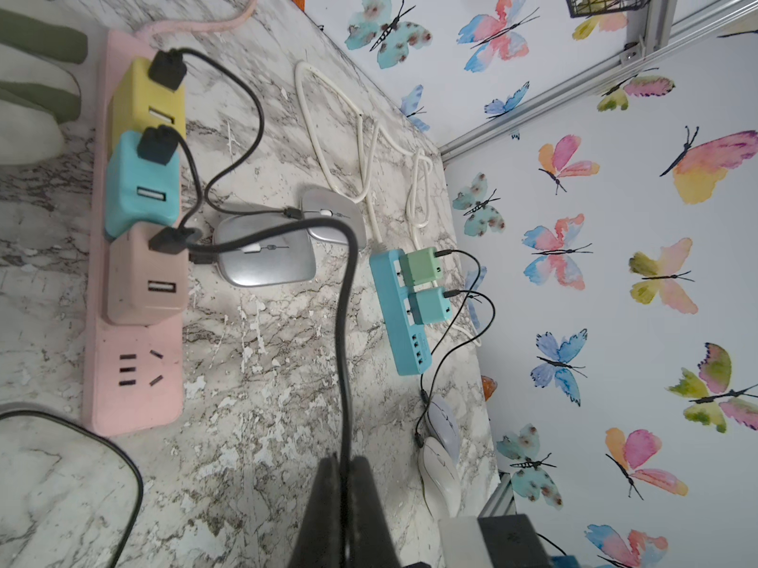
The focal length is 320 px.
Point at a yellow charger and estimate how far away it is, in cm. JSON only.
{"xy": [146, 105], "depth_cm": 15.8}
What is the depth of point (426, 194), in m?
0.588
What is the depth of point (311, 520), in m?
0.068
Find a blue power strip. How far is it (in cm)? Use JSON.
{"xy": [408, 341], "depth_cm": 41.9}
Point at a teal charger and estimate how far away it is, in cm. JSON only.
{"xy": [143, 184], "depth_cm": 15.0}
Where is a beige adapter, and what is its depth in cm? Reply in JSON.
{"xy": [146, 275], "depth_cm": 14.5}
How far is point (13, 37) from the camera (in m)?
0.174
